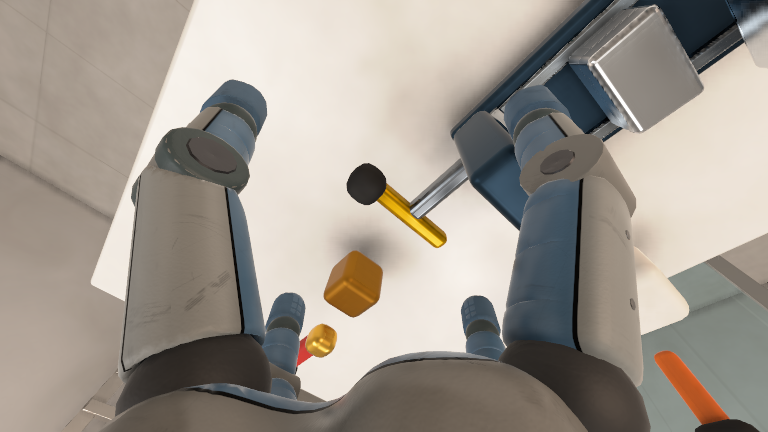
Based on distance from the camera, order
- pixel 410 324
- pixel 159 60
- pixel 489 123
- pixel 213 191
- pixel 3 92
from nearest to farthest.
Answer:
pixel 213 191 < pixel 489 123 < pixel 410 324 < pixel 159 60 < pixel 3 92

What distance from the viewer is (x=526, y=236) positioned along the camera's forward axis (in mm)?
66

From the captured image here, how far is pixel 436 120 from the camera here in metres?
0.27

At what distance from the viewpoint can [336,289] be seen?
0.29 m

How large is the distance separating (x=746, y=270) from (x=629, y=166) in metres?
1.90

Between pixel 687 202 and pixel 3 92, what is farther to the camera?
pixel 3 92

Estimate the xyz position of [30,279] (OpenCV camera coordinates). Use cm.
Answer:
(-153.0, 27.5, 121.4)

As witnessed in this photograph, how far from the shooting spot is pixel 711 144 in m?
0.26

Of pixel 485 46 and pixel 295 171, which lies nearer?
pixel 485 46

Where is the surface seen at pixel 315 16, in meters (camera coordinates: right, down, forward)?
(-0.057, -0.166, 0.233)

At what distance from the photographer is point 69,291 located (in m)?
1.27

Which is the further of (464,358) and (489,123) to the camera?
(489,123)

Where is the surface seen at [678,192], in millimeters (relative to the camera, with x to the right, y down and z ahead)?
(298, -24, 284)

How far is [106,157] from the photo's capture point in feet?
4.46

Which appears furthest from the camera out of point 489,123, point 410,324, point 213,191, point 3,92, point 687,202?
point 3,92

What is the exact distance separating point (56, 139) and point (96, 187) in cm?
25.7

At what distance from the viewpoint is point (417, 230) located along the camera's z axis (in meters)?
0.22

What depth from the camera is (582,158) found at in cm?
6.9

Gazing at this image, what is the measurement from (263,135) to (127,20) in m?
1.28

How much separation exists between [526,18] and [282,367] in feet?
0.96

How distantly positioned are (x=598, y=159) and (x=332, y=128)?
25.1cm

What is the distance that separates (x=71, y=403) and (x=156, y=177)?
5.603 ft

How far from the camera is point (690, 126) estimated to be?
0.823 feet
